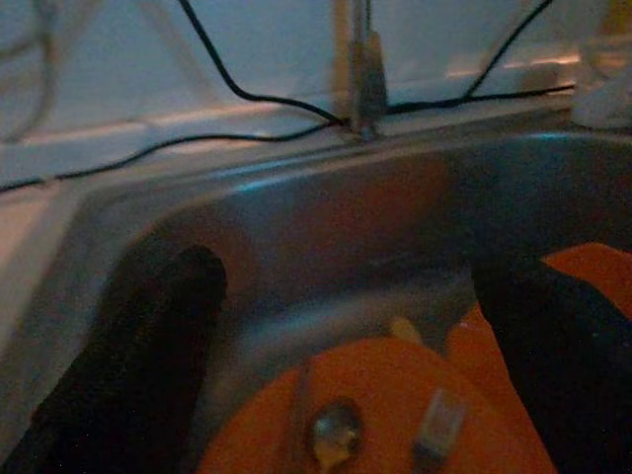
The depth of the surface at (593,460) is sixty-two millimetres.
The image puts the surface at (377,298) at a depth of four hundred nine millimetres.
The z-distance from the camera to the cutlery @ (336,429) is three hundred seven millimetres.
The depth of the surface at (15,400) is one hundred sixty-three millimetres.
In camera coordinates, the surface at (307,358) has a depth of three hundred sixty-five millimetres.
The camera is separated from the surface at (280,343) by three hundred sixty-nine millimetres.
The scene depth at the surface at (11,145) is three hundred forty-six millimetres.
In camera coordinates, the surface at (380,398) has a depth of three hundred twenty-four millimetres.
